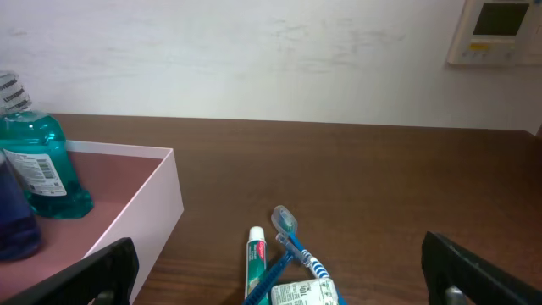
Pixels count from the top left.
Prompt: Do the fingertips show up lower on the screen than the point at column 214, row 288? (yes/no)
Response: no

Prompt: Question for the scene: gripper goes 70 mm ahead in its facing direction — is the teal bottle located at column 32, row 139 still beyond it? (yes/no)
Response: yes

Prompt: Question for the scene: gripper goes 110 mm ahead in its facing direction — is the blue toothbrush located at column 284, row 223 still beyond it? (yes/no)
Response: yes

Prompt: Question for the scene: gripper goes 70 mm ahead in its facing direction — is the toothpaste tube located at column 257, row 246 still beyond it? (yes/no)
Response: yes

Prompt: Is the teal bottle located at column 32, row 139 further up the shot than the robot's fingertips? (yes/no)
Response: yes

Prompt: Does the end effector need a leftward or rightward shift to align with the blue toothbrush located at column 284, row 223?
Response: right

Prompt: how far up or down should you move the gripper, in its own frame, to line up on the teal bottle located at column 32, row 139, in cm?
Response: 3.3 cm down

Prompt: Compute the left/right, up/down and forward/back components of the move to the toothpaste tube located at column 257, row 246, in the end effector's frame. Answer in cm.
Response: 1.3 cm left, 13.3 cm down, 14.3 cm forward

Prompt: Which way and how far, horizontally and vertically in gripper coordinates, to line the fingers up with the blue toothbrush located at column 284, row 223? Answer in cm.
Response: 1.8 cm right, 13.6 cm down

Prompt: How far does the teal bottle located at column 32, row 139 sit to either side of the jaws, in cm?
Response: 24.2 cm left

